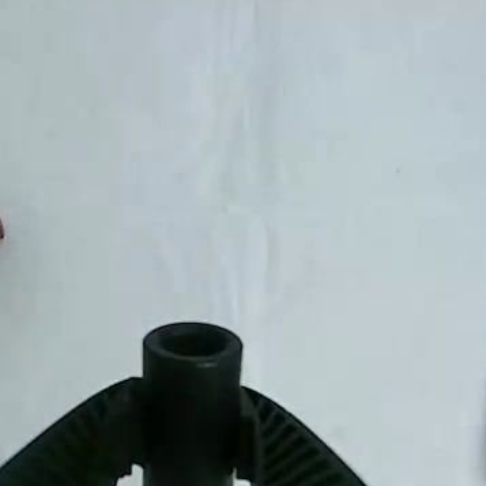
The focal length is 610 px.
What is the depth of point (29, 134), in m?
0.225
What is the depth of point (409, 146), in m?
0.241
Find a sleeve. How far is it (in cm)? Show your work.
Location: (192, 395)
Opposite edges: (146, 424), (240, 424)
Size in the image = 240 - 146 = 94 px
Real size ~ 1.9 cm
Depth = focal length * real size / size in the image = 610 * 1.9 / 94 = 12.3 cm
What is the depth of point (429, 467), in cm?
24.2
